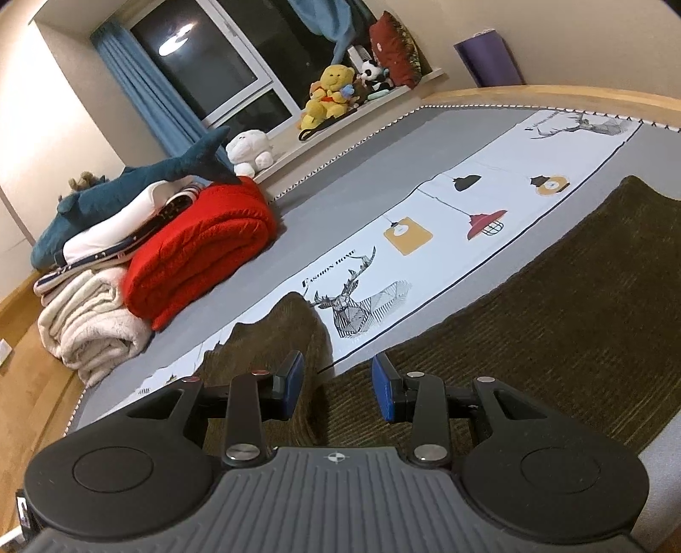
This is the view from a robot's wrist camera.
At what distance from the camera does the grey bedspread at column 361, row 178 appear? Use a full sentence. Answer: From the viewpoint of this photo, the grey bedspread at column 361, row 178 is 93.4 centimeters away.
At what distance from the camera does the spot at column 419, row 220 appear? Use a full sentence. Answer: From the viewpoint of this photo, the spot at column 419, row 220 is 55.1 centimeters away.
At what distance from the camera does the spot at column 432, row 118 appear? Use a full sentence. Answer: From the viewpoint of this photo, the spot at column 432, row 118 is 104.6 centimeters away.
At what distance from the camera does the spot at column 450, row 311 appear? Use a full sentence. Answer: From the viewpoint of this photo, the spot at column 450, row 311 is 35.5 centimeters away.
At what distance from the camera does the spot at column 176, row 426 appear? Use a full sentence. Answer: From the viewpoint of this photo, the spot at column 176, row 426 is 6.1 centimeters away.
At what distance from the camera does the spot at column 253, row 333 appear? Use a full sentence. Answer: From the viewpoint of this photo, the spot at column 253, row 333 is 55.2 centimeters away.
